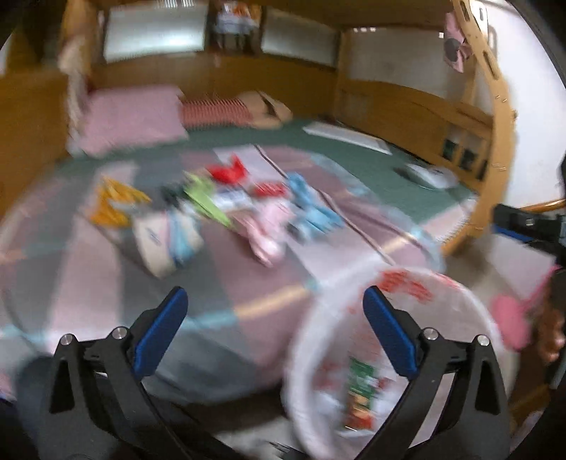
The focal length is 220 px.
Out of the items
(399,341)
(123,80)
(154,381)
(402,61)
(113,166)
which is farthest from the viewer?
(402,61)

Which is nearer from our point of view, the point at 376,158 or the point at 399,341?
the point at 399,341

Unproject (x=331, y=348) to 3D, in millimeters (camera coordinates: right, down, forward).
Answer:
(64, 135, 210)

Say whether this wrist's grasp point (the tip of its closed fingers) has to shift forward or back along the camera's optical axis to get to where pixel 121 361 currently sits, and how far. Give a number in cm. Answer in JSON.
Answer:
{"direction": "back", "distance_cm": 8.2}

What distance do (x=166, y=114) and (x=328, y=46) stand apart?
153.5 centimetres

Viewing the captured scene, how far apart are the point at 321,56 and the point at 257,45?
1.903 feet

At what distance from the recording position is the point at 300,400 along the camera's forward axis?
0.140m

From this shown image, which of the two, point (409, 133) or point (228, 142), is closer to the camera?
point (228, 142)

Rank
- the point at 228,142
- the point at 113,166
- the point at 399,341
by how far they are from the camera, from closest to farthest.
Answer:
1. the point at 399,341
2. the point at 113,166
3. the point at 228,142

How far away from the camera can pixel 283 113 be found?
1205mm

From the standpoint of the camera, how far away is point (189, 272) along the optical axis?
0.282m

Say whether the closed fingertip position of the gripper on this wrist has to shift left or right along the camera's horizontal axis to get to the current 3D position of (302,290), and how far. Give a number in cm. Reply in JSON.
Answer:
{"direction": "right", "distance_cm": 3.8}

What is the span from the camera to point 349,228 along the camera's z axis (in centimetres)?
41.0

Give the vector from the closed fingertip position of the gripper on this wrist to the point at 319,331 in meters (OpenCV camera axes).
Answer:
(0.045, 0.069, 0.065)

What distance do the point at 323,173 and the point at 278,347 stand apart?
1.688ft

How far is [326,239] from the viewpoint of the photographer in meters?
0.375

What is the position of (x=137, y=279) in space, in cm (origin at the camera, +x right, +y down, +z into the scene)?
(-19.1, 7.2, 25.3)

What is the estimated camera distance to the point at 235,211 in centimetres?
41.6

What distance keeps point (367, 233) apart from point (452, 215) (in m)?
0.459

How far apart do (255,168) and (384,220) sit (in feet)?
1.202

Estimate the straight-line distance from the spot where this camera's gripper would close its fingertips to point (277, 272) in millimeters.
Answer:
175

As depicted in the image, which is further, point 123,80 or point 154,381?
point 123,80

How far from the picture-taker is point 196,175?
53.2 centimetres

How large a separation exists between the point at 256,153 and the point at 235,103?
2.013 ft

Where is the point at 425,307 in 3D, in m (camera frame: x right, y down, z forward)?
(0.228, 0.121, 0.254)

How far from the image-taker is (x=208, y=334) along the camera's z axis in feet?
0.708

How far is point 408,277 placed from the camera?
254 millimetres
